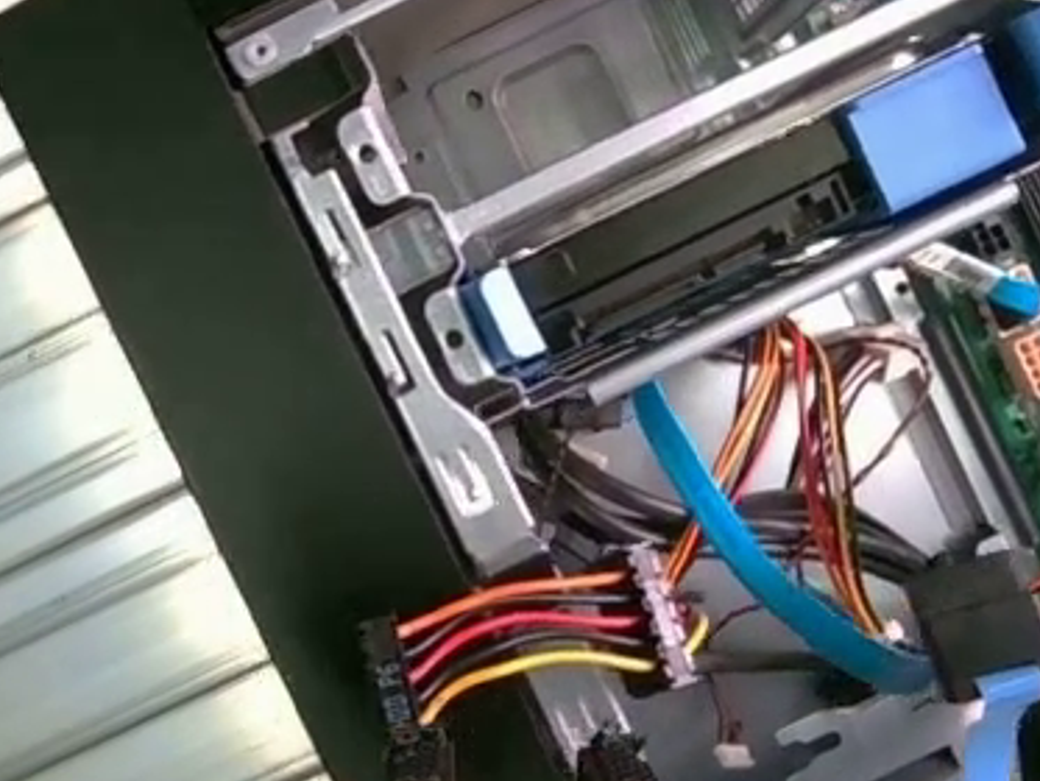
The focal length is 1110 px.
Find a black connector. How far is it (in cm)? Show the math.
Pixel: (977, 617)
Endpoints: (960, 563), (996, 671)
Apparent size = √((996 − 960)² + (671 − 563)²) = 114 px
Actual size ≈ 1.4 cm
Distance from the camera = focal length × actual size / apparent size = 1110 × 1.4 / 114 = 13.6 cm
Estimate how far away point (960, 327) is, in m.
0.332
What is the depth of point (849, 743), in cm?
29.2
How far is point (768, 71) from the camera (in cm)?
19.6
